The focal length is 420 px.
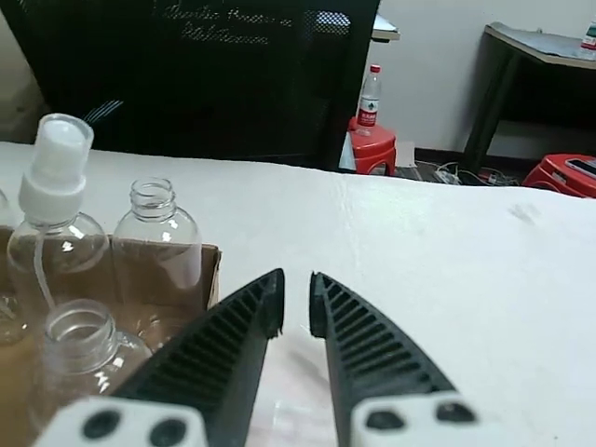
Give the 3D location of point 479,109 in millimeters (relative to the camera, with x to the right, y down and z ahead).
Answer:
(883, -580, 2133)

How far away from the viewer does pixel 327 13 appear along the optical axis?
0.528 m

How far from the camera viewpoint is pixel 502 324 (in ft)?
1.058

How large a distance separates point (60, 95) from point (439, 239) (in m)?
0.538

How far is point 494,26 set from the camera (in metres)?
1.939

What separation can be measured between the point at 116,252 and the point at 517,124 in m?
2.319

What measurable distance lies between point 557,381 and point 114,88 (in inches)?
23.68

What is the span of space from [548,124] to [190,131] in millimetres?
2059

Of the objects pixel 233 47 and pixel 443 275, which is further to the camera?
pixel 233 47

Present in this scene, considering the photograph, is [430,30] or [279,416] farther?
[430,30]

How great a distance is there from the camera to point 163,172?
437 mm

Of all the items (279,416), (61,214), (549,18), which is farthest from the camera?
(549,18)

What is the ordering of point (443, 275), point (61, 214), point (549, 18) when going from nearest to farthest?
point (61, 214) → point (443, 275) → point (549, 18)

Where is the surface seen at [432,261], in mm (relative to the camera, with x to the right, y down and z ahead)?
(115, 33, 378)

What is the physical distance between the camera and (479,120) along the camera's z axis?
2130mm

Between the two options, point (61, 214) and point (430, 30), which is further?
point (430, 30)

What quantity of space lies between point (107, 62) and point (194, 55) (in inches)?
4.45

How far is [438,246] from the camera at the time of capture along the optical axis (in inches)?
15.64

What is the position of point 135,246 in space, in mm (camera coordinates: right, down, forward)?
(-83, 11, 206)

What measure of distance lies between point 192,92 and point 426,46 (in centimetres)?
176.1

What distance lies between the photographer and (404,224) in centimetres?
42.1

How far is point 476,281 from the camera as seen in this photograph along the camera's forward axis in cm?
36.1

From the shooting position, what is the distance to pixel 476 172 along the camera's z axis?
2219mm
